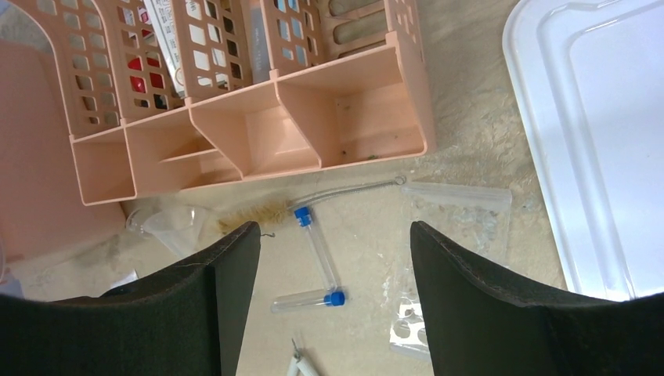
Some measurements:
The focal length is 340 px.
the brush distance from fingertips = 0.207 m
